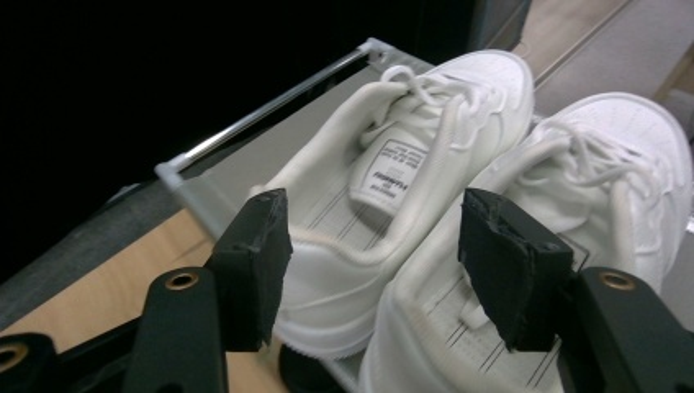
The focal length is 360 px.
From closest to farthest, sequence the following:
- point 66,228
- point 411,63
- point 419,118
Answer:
1. point 419,118
2. point 411,63
3. point 66,228

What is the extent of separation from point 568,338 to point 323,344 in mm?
132

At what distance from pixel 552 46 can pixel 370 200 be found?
2130 millimetres

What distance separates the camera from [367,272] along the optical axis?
150 mm

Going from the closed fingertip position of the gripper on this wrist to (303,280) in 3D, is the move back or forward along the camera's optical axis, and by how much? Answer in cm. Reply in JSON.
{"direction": "forward", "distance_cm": 3.3}

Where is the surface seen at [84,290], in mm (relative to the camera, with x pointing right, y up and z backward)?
(-340, -123, -459)

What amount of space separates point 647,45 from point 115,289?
246.6cm

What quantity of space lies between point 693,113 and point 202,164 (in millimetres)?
1904

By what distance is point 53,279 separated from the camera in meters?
1.150

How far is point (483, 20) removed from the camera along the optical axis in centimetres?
139.0

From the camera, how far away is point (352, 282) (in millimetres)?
150

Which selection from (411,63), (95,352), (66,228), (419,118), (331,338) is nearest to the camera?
(95,352)

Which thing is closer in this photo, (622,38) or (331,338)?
(331,338)

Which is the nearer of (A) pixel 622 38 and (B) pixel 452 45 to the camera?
(B) pixel 452 45

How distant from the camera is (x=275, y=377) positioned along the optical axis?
376mm

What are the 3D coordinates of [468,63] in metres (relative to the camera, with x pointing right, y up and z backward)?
(0.093, 0.101, -0.269)

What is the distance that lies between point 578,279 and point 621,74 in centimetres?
215.2

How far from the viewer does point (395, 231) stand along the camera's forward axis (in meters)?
0.162

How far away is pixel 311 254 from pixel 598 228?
14.3cm

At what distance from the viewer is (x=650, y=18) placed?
1.961m

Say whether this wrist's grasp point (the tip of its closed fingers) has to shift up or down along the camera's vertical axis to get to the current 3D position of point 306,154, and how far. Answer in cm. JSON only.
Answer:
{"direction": "up", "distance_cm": 3.0}

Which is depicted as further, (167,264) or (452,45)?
(452,45)

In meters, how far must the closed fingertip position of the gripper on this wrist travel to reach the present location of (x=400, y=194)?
0.096

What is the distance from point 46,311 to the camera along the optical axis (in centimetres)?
44.5

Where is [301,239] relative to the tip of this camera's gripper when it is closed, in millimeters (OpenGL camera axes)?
(-25, -10, -22)

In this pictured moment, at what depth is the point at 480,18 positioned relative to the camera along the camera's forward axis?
1.344 m

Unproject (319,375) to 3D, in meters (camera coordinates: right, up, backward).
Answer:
(-0.025, -0.173, -0.340)
